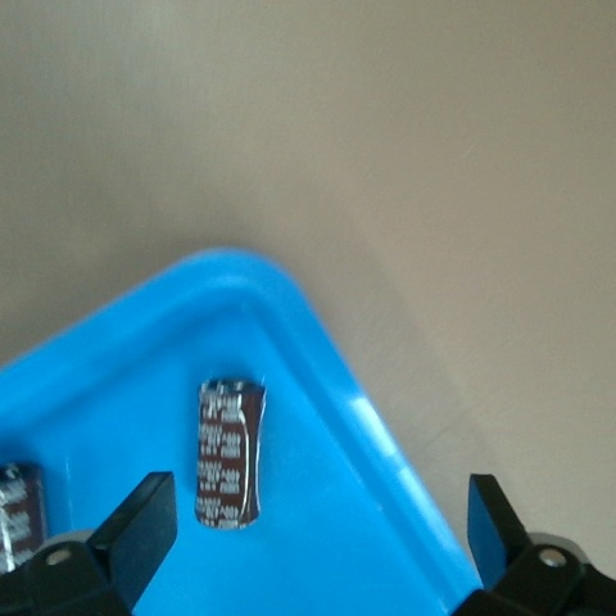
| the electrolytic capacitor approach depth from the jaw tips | 51 mm |
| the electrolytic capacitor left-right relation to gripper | Left |
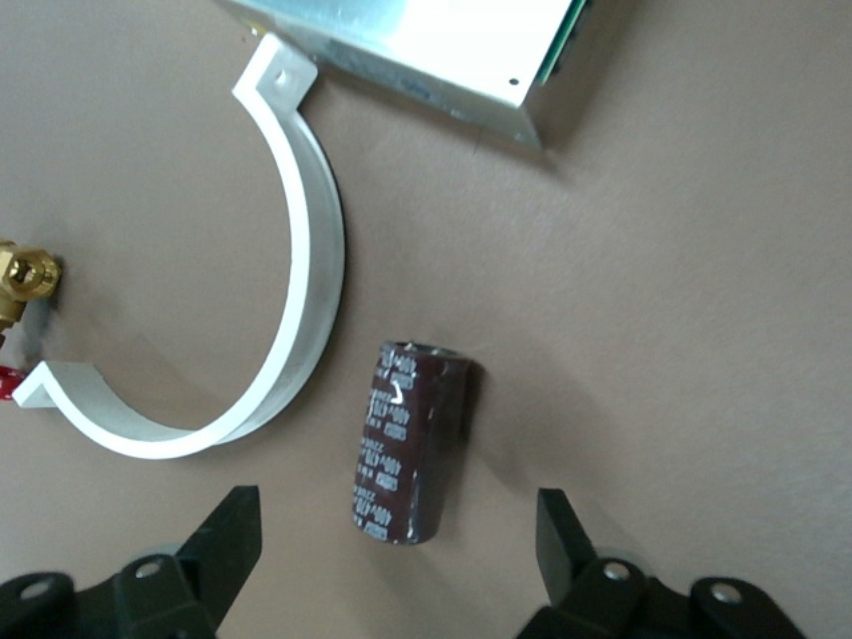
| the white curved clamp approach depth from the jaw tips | 20 mm |
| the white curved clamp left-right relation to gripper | Left |
